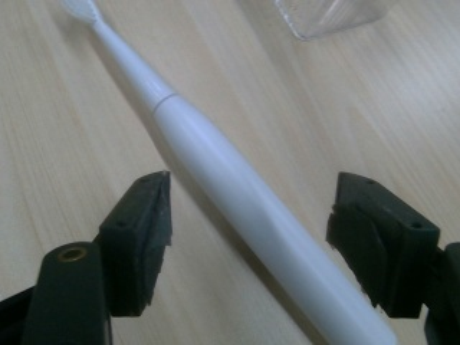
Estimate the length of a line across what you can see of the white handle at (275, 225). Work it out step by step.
Real size ≈ 2.4 cm
Endpoints: (251, 246), (290, 213)
Apparent size = √((290 − 251)² + (246 − 213)²) = 51 px
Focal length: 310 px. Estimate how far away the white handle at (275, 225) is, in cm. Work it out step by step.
Depth = focal length × real size ÷ apparent size = 310 × 2.4 ÷ 51 = 14.6 cm
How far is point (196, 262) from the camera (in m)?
0.149
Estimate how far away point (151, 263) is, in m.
0.077
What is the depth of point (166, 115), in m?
0.148
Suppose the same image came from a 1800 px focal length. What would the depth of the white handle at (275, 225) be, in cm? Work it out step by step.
Depth = focal length × real size ÷ apparent size = 1800 × 2.4 ÷ 51 = 84.7 cm
